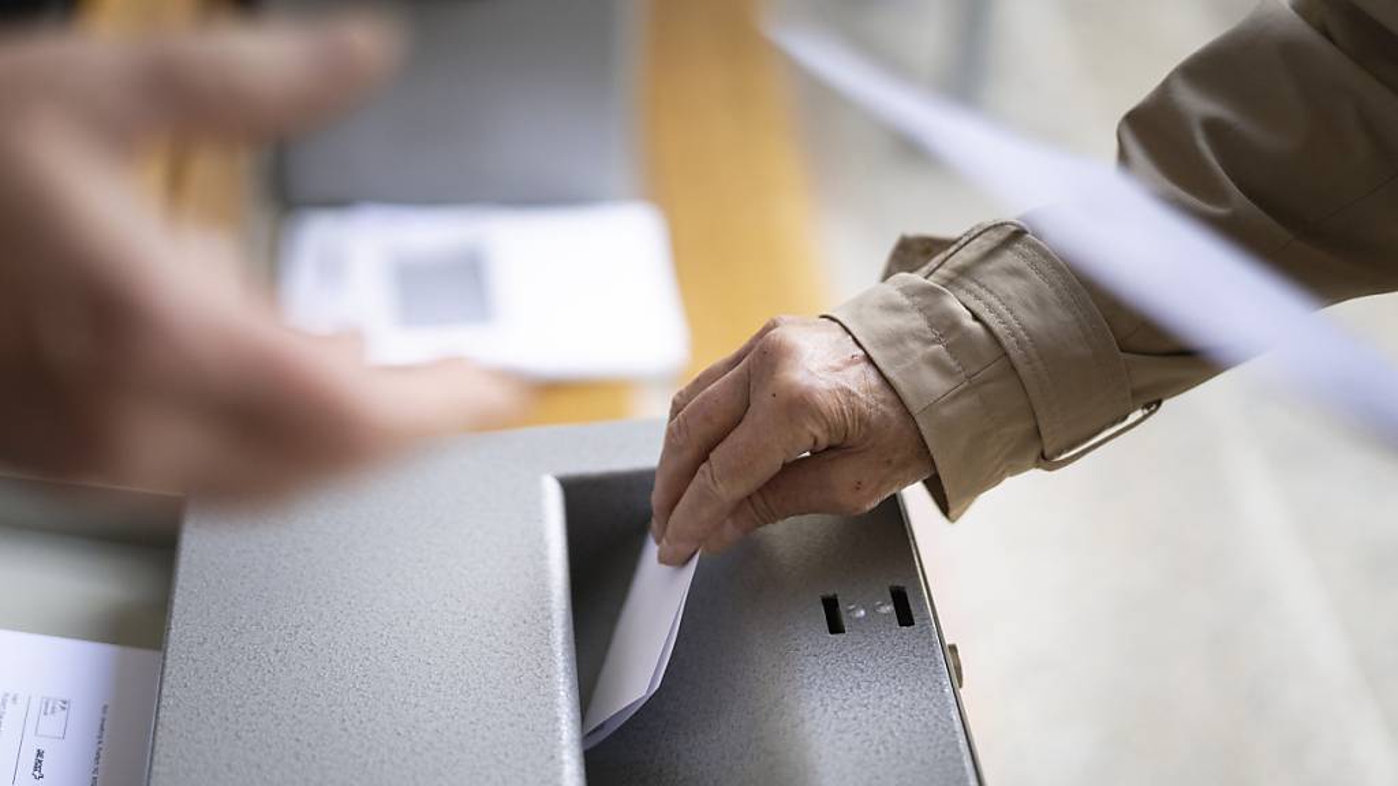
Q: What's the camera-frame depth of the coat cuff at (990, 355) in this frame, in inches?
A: Approximately 41.4 inches.
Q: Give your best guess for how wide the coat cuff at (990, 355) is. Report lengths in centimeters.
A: The coat cuff at (990, 355): about 12.5 centimeters.
